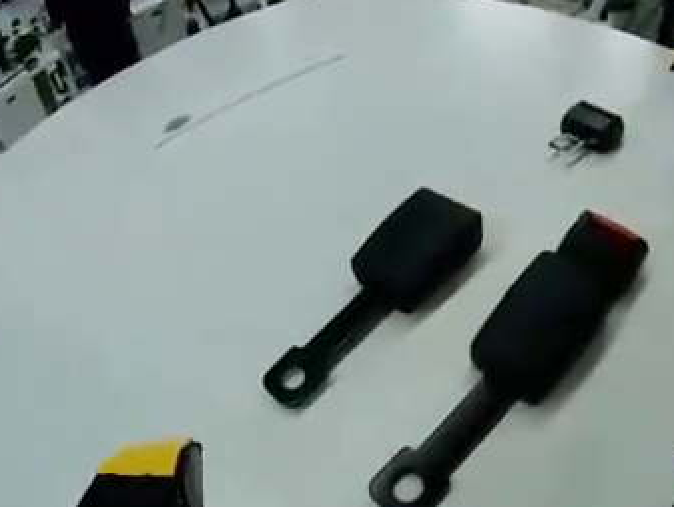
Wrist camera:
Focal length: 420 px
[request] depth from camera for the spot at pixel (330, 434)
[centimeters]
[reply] roughly 20.0 cm
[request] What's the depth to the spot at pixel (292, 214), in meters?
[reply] roughly 0.322 m
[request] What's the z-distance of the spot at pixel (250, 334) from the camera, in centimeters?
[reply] roughly 25.3 cm
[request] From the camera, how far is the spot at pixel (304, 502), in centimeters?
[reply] roughly 17.9 cm
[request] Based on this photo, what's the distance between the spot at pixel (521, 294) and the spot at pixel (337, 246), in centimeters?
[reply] roughly 13.2 cm
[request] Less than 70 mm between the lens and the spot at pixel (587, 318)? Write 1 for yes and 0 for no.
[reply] 0
